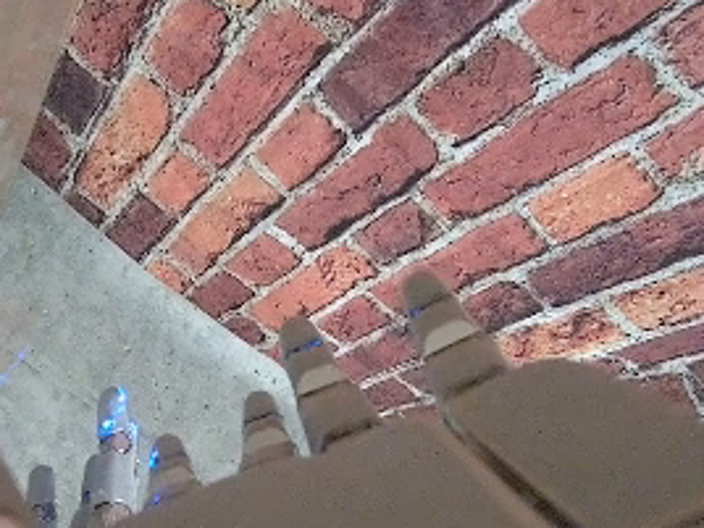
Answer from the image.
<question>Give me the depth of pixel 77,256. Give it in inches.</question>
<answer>It's about 30.3in away.</answer>
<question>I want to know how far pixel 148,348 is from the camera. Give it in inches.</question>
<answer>31.3in from the camera.</answer>
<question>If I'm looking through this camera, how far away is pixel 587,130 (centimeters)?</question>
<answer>It's 52.5cm away.</answer>
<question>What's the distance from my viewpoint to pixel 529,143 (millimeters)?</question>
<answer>Depth: 541mm.</answer>
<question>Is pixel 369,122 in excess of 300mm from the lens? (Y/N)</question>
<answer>Y.</answer>
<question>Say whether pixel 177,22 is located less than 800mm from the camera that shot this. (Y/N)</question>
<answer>Y.</answer>
